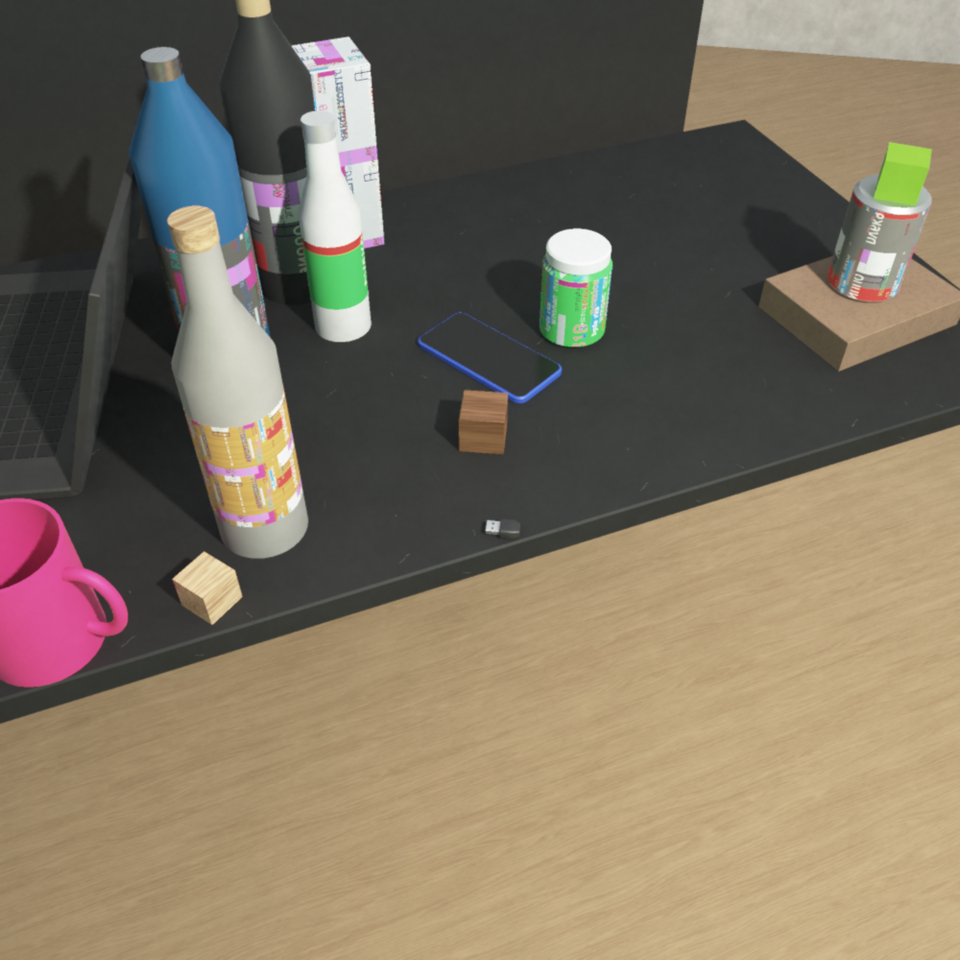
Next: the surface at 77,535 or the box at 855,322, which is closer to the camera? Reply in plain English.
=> Comparing the surface at 77,535 with the box at 855,322, the nearer to the camera is the surface at 77,535.
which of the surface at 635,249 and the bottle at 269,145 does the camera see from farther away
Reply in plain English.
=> Of the surface at 635,249 and the bottle at 269,145, the more remote from the camera is the surface at 635,249.
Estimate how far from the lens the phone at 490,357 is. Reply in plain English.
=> The phone at 490,357 has a depth from the camera of 39.4 inches.
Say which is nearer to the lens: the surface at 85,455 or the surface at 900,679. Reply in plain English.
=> In the depth comparison of the surface at 85,455 and the surface at 900,679, the closer one is the surface at 85,455.
